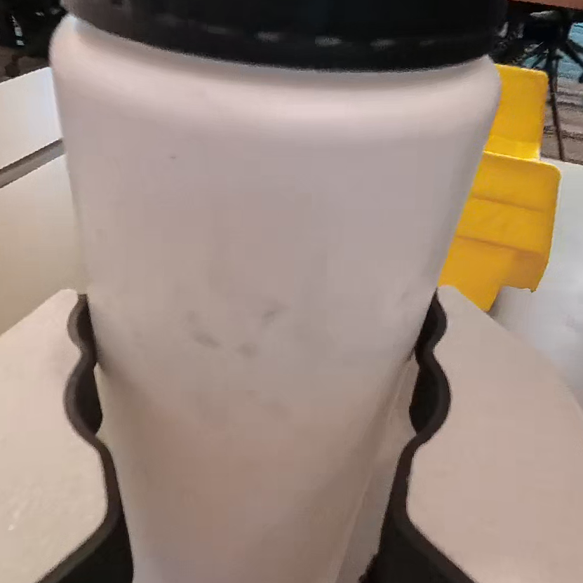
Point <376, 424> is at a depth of 12 cm.
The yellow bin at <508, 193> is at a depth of 31 cm.
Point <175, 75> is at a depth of 7 cm.
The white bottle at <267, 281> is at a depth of 8 cm.
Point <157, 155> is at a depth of 7 cm.
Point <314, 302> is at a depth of 9 cm.
